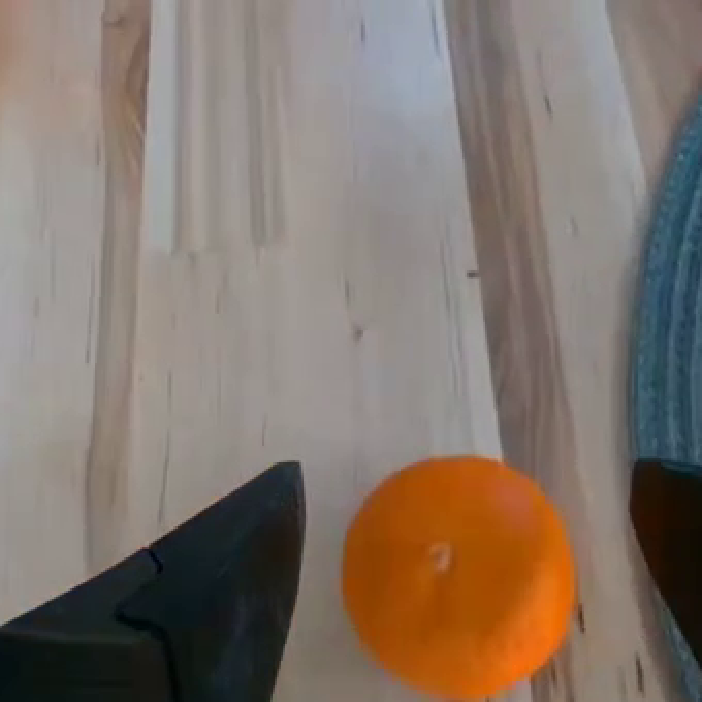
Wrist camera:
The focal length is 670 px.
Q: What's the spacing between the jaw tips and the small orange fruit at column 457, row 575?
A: 1.7cm
